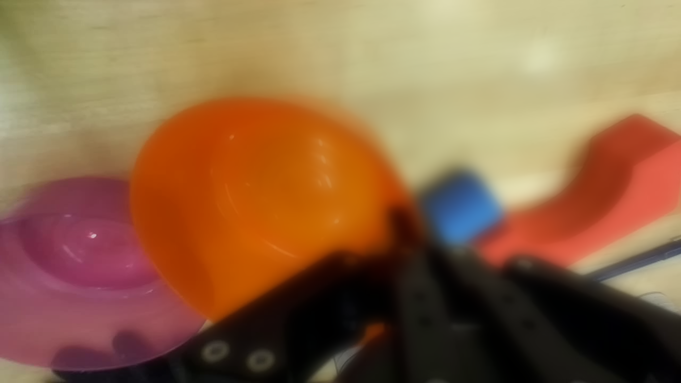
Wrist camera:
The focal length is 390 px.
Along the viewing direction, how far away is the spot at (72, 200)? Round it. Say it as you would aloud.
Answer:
nineteen centimetres
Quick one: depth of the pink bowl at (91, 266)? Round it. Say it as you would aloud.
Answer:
twenty-four centimetres
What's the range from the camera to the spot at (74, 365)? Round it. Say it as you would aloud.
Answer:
twenty-three centimetres
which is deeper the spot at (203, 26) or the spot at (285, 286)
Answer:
the spot at (203, 26)
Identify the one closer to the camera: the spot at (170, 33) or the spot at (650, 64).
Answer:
the spot at (170, 33)
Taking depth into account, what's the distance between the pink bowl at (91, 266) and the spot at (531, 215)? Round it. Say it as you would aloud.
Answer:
thirty centimetres
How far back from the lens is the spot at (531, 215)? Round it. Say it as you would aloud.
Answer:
twenty-nine centimetres
